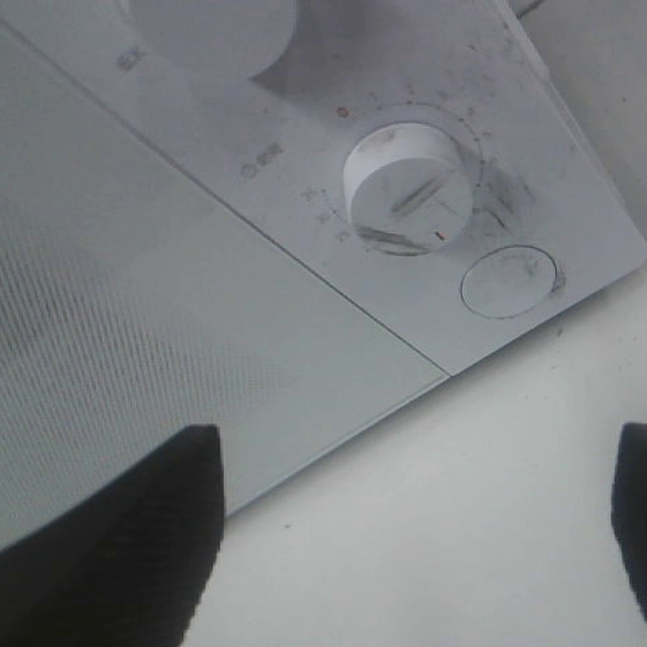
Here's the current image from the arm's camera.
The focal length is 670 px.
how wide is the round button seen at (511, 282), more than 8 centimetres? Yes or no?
no

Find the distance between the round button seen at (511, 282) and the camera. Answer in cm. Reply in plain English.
The depth of the round button seen at (511, 282) is 24.2 centimetres.

